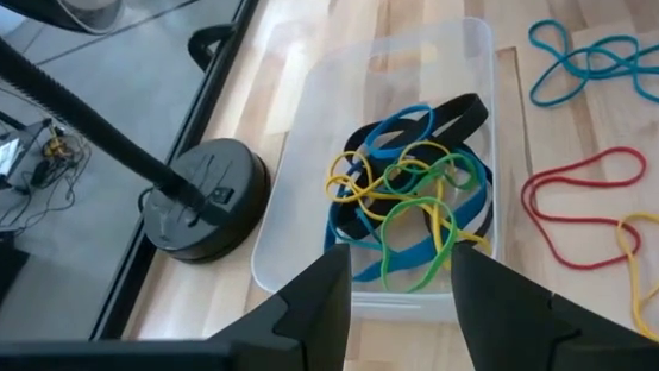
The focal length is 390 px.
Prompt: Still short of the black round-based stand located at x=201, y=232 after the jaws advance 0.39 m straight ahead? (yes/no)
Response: no

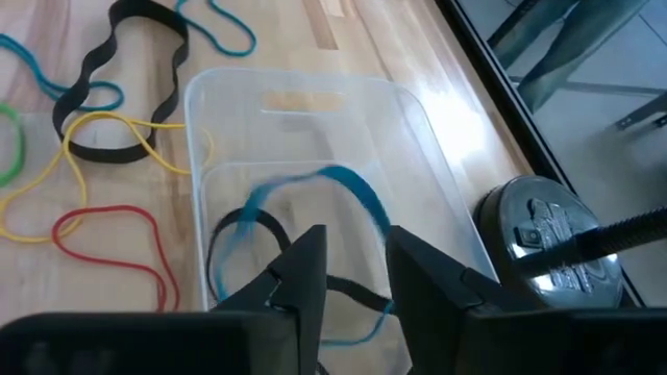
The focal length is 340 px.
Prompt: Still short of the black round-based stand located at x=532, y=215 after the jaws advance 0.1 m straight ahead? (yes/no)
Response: yes

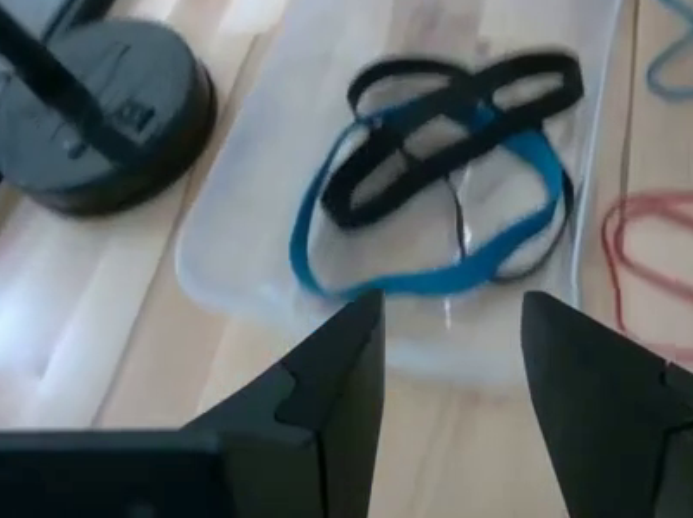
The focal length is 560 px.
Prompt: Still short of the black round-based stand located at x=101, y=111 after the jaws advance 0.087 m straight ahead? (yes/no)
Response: yes

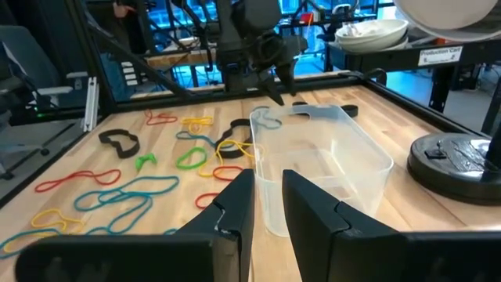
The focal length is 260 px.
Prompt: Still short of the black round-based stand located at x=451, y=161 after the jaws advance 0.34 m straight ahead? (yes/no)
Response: no

